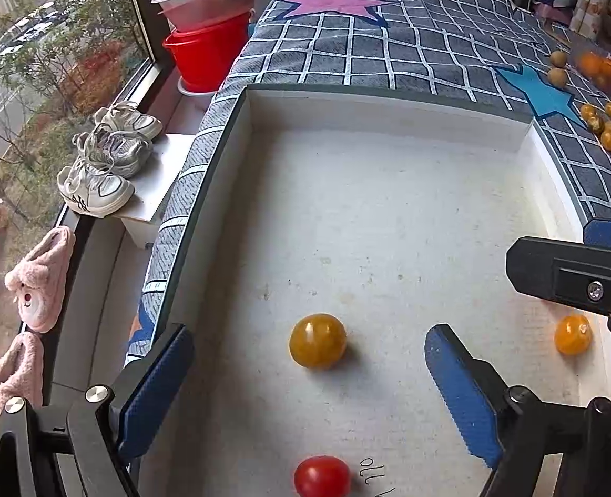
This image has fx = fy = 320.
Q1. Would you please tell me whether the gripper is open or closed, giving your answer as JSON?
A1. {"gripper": "open"}

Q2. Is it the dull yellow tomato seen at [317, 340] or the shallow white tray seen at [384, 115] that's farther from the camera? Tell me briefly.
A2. That's the shallow white tray.

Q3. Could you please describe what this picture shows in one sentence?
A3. A black gripper with blue pads is held over a shallow white tray containing a few small, round tomato-like fruits, on a checked cloth with stars, with shoes and a window to the left.

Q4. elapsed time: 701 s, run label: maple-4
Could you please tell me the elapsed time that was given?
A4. The elapsed time given is 701 s.

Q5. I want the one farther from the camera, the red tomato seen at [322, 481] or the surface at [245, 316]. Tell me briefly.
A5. The surface at [245, 316] is the more distant one.

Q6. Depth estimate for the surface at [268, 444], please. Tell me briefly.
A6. 4.6 inches from the camera.

